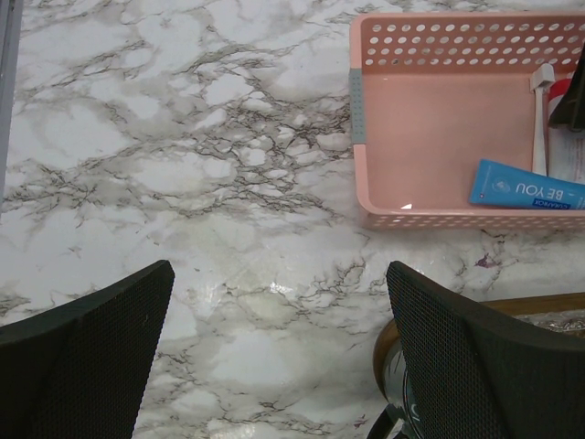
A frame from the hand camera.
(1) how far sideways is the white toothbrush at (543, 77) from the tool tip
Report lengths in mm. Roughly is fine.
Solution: To line the gripper up with the white toothbrush at (543, 77), it needs to move 282mm to the right.
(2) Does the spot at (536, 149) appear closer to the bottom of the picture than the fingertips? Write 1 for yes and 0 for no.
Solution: 0.
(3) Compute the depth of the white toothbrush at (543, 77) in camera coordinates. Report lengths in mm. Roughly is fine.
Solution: The picture puts the white toothbrush at (543, 77) at a depth of 392mm.
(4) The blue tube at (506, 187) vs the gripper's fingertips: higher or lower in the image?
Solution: The blue tube at (506, 187) is higher in the image.
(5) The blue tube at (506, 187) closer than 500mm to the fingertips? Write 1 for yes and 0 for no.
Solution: 1
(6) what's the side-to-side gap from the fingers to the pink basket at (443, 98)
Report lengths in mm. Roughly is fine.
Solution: The sideways correction needed to align the end effector with the pink basket at (443, 98) is 181mm to the right.
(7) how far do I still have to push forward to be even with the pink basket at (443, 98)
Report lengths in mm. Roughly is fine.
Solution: In the gripper's forward direction, the gap from the tips to the pink basket at (443, 98) measures 300mm.
